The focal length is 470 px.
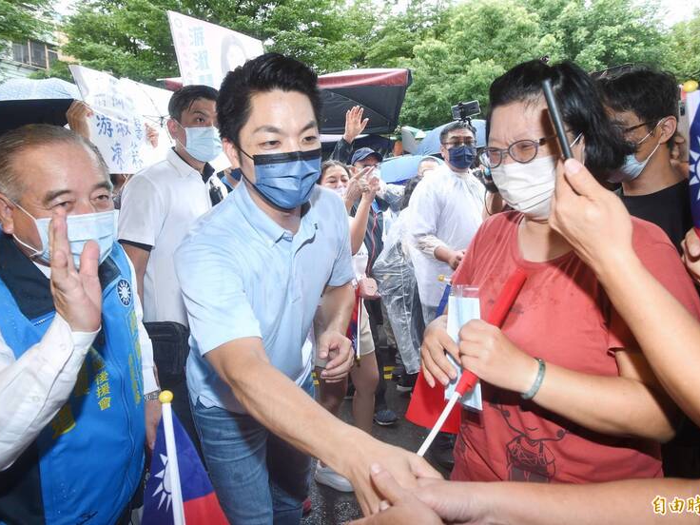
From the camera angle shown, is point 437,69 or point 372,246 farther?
point 437,69

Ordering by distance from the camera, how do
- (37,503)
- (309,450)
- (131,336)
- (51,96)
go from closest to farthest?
1. (309,450)
2. (37,503)
3. (131,336)
4. (51,96)

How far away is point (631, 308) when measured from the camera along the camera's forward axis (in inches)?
38.0

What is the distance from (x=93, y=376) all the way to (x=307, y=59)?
63.7ft

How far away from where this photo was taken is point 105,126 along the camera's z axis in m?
3.71

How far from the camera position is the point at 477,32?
21993mm

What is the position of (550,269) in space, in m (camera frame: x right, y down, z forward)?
(0.60, 0.02, 1.41)

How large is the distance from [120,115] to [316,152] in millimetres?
2785

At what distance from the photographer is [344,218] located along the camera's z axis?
7.79 ft

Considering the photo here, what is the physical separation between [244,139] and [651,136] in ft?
6.57

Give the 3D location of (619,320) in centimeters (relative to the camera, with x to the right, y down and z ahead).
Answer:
(70, 15, 122)

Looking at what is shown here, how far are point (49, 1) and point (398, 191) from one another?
534 inches

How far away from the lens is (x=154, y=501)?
5.37 ft

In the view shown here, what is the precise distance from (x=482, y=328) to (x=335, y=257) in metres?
1.10

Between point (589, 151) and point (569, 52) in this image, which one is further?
point (569, 52)

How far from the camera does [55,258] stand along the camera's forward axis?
1352 mm

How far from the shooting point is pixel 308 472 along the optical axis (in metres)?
2.35

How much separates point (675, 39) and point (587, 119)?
123ft

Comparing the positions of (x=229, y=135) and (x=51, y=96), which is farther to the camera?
(x=51, y=96)

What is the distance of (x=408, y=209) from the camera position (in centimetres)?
434

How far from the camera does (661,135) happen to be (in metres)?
2.37

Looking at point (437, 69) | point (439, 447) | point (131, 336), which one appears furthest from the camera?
point (437, 69)

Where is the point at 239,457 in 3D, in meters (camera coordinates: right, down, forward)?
(-0.46, 0.81, 1.97)
